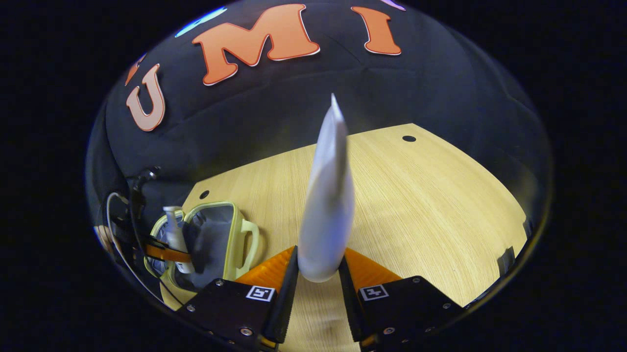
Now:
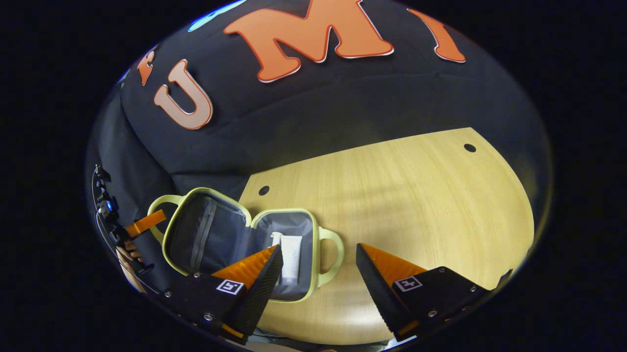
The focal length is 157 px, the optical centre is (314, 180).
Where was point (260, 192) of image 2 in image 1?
[201, 197]
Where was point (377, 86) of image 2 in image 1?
[306, 85]
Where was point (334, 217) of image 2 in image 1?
[262, 214]
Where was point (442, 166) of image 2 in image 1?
[380, 158]
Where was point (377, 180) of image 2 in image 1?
[308, 176]
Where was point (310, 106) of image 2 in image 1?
[244, 108]
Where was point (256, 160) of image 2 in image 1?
[199, 165]
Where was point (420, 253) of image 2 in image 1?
[360, 245]
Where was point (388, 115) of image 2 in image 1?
[319, 113]
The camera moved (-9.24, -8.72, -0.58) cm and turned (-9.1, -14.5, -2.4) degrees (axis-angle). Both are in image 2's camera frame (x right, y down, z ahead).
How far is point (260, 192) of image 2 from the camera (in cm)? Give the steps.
In image 1: (201, 197)
Lens distortion: too large to triangulate
Depth by eye ≈ 61.1 cm
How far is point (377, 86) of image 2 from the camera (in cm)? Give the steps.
In image 1: (306, 85)
Lens distortion: too large to triangulate
Depth by eye ≈ 34.0 cm
